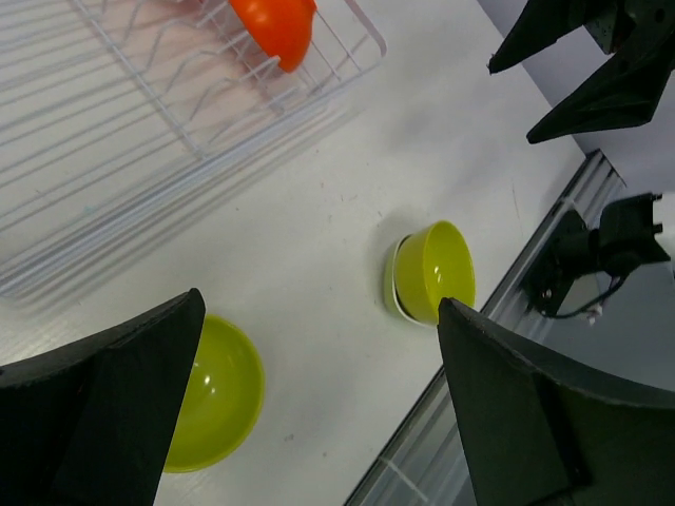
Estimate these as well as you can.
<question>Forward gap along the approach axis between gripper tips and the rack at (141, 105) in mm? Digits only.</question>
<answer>277</answer>
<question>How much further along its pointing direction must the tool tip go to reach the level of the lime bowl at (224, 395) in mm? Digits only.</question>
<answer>46</answer>
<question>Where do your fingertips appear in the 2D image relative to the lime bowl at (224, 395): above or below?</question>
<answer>above</answer>
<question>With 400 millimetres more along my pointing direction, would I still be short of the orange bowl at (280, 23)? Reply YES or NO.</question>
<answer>NO</answer>
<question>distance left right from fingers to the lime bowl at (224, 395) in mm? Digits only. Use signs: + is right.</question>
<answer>-88</answer>
